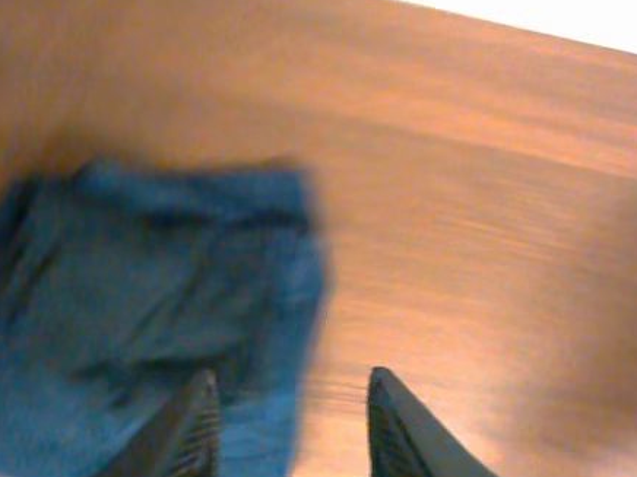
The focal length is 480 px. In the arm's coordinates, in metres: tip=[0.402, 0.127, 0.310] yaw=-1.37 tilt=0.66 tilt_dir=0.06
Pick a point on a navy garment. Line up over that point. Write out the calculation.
Navy garment: at (140, 276)
Going straight down, the gripper lands at: (256, 337)
Offset right in the image ≈ -0.089 m
Offset up in the image ≈ 0.046 m
Image right, in the arm's axes = (cos(yaw), sin(yaw)) = (cos(-1.37), sin(-1.37)) = (0.199, -0.980)
Image up, in the arm's axes = (-sin(yaw), cos(yaw)) = (0.980, 0.199)
Move = offset right × image right + offset up × image up = -0.089 × (0.199, -0.980) + 0.046 × (0.980, 0.199) = (0.027, 0.096) m
Goal = tip + move = (0.402, 0.127) + (0.027, 0.096) = (0.429, 0.223) m
Length of the move = √(0.027² + 0.096²) = 0.100 m
Lined up to begin with (within 0.02 m)? 0.100 ≥ 0.02, so no
